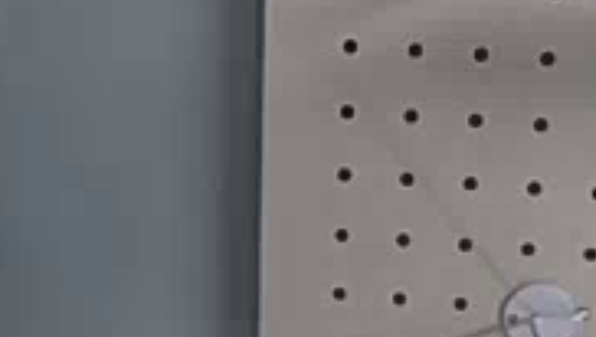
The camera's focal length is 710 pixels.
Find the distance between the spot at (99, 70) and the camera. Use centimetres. Approximately 36.9 centimeters.
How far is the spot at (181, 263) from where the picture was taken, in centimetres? Depth: 38.1 centimeters.
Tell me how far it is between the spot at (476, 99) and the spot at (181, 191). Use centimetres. It's about 15.7 centimeters.
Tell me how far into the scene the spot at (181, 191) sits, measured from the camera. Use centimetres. Roughly 37.3 centimeters.
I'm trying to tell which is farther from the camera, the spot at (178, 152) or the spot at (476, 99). The farther one is the spot at (178, 152).
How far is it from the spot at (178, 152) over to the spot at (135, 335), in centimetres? Close to 10.6 centimeters.
